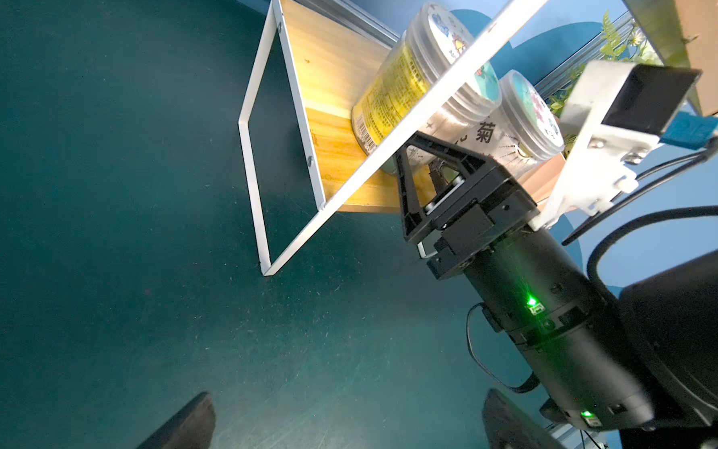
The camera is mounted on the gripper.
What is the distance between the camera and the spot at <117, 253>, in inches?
9.0 in

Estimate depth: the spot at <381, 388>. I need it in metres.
0.326 m

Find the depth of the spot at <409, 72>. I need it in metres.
0.187 m

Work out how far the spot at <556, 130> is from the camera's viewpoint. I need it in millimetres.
264 mm

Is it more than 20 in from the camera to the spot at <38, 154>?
No

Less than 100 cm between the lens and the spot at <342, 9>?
Yes

